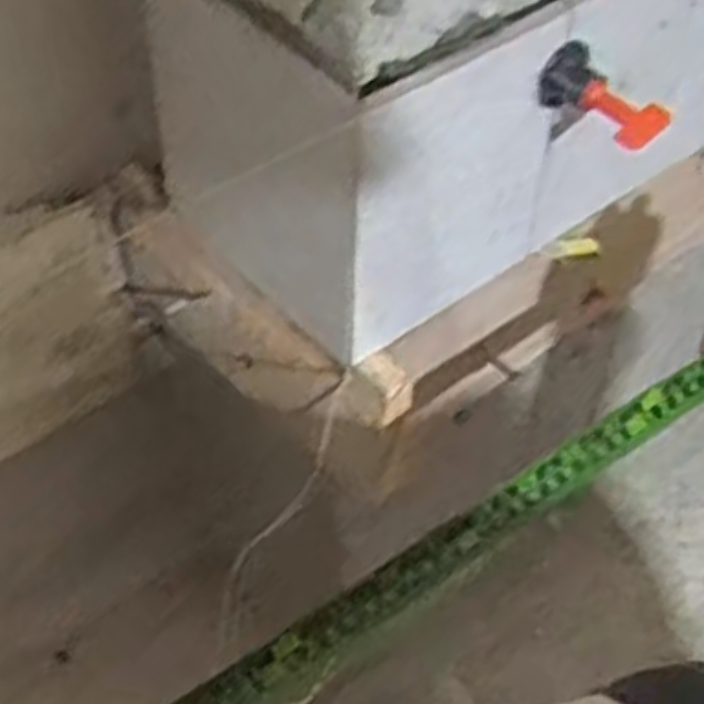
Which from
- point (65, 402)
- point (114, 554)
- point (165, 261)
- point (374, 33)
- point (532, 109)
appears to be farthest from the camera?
point (114, 554)

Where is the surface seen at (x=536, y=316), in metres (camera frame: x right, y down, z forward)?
(0.105, -0.020, 0.689)

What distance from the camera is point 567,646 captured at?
0.90 m

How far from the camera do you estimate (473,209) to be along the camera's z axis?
598 mm

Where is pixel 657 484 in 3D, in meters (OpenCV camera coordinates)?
(0.260, 0.113, 1.019)

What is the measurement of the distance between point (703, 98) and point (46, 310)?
412 millimetres

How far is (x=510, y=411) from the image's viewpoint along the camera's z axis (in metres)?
0.83

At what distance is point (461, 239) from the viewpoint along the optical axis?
1.987ft

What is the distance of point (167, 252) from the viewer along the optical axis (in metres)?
0.68

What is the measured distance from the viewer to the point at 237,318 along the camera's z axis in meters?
0.66

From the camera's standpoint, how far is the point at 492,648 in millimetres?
884

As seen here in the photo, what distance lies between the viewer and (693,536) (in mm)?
983

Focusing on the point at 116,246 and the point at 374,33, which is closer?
the point at 374,33

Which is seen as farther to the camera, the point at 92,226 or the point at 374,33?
the point at 92,226

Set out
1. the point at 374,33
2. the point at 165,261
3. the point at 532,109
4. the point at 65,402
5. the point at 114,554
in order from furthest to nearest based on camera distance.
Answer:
1. the point at 114,554
2. the point at 65,402
3. the point at 165,261
4. the point at 532,109
5. the point at 374,33

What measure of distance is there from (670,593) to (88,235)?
54.7 cm

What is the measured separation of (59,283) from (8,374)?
0.07 meters

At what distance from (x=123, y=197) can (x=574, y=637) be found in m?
0.48

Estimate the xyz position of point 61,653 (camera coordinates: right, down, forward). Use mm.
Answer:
(-223, 231, 916)

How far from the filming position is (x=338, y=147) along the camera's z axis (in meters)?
0.51

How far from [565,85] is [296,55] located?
12.8 cm

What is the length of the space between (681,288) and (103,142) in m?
0.41

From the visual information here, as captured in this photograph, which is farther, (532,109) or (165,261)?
(165,261)
